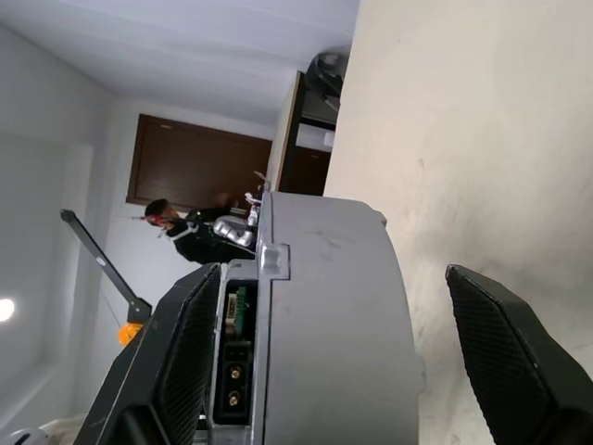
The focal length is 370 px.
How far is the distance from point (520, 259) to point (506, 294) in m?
0.109

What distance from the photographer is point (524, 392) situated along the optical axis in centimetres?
6.9

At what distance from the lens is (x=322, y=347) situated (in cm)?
8.2

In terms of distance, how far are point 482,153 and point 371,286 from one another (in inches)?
6.60

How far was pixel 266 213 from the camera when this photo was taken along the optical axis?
11.2cm

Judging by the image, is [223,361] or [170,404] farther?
[223,361]

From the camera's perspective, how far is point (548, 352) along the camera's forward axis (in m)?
0.069

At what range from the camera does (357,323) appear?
0.283 ft

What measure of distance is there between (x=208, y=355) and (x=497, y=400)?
0.216ft

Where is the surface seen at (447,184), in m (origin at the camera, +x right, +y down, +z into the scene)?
(0.104, -0.025, 0.250)

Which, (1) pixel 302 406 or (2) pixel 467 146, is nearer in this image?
(1) pixel 302 406

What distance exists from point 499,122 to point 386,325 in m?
0.174

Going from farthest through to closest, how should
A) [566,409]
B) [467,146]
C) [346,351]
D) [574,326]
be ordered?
[467,146] → [574,326] → [346,351] → [566,409]

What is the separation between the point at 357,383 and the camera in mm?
79

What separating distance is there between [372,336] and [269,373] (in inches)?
1.01

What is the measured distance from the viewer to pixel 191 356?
0.249 ft

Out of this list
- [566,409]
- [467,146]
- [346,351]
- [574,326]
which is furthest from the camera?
[467,146]

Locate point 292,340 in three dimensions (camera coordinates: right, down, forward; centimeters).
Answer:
(-0.1, 2.6, 8.0)

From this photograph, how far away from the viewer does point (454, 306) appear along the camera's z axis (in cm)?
10.0

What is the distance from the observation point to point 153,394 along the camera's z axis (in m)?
0.062

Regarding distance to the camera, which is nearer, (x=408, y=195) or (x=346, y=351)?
(x=346, y=351)

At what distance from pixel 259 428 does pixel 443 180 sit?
8.95 inches

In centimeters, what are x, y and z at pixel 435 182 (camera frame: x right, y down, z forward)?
(10.2, -2.9, 26.8)
